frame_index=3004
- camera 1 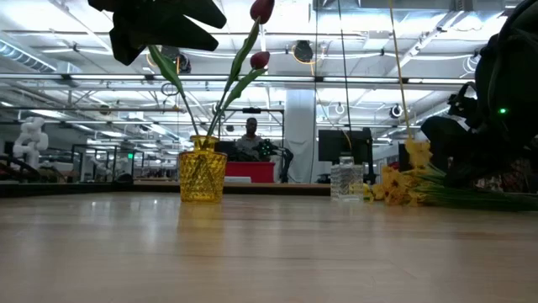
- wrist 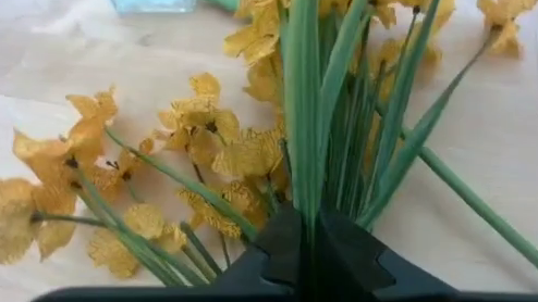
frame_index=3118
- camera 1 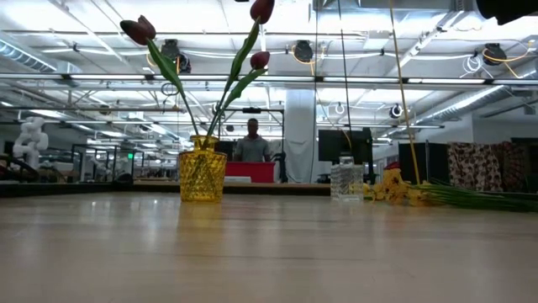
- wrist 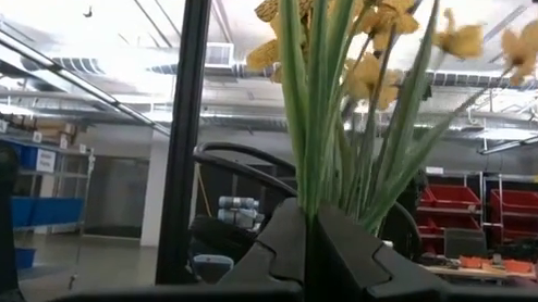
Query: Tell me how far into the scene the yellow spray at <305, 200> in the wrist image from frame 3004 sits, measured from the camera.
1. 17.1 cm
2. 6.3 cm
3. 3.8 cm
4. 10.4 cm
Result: 4
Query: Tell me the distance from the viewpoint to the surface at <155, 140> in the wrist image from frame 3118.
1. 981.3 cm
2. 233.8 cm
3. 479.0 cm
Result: 3
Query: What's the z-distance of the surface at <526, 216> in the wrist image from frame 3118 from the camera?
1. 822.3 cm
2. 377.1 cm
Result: 2
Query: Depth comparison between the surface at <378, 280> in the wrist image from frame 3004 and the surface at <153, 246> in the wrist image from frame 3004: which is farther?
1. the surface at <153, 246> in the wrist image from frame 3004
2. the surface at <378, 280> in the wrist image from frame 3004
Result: 1
